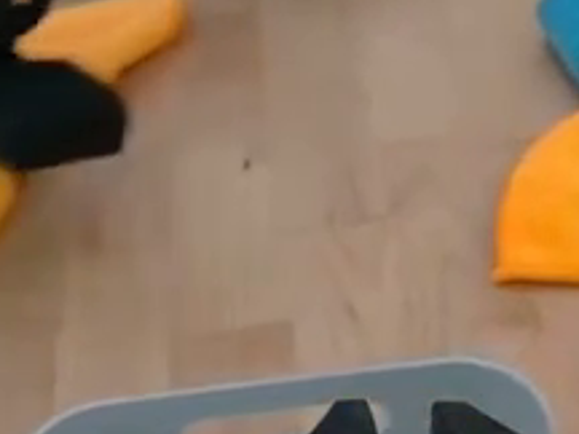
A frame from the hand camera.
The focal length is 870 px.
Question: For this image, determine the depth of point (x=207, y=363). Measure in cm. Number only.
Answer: 33.4

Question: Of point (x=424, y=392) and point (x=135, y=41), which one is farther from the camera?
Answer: point (x=135, y=41)

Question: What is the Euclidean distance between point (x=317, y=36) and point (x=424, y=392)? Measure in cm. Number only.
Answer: 27.6

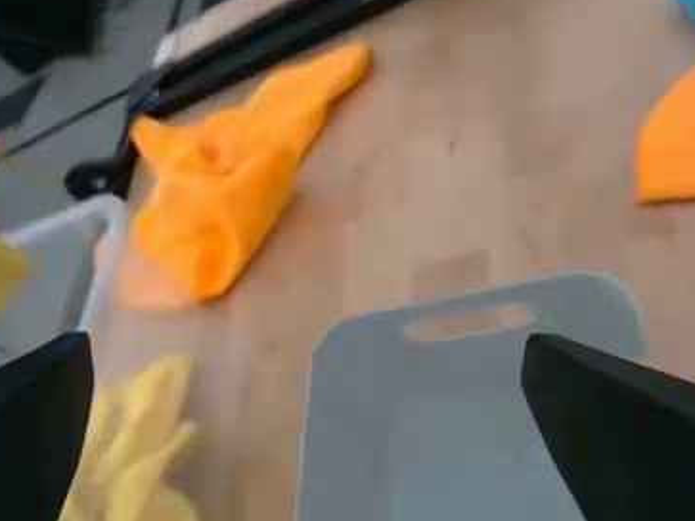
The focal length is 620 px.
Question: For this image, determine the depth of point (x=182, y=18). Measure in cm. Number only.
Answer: 293.2

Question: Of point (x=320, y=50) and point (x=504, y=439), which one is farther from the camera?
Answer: point (x=320, y=50)

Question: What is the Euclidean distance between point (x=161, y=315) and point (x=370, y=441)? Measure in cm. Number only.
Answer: 24.3

